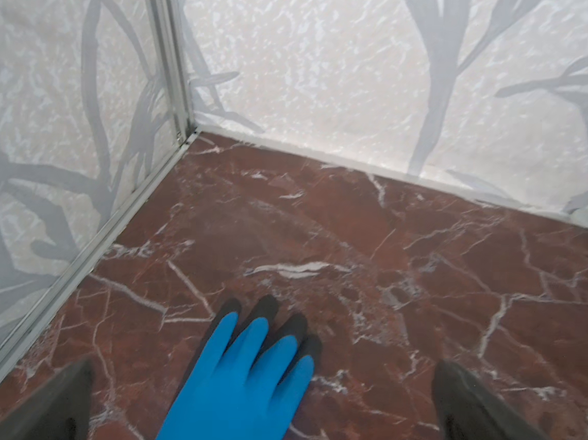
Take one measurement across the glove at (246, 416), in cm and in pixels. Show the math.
Physical size ≈ 9.2 cm
Edge pixels: (181, 385), (284, 434)
Size in the image = √((284 - 181)² + (434 - 385)²) = 114 px
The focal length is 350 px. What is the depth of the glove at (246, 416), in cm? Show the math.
Depth = focal length · physical size / size in the image = 350 · 9.2 / 114 = 28.2 cm
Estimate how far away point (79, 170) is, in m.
0.441
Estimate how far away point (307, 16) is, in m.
0.446
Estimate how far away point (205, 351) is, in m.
0.307
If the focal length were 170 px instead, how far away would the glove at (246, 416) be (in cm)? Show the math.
Depth = focal length · physical size / size in the image = 170 · 9.2 / 114 = 13.7 cm
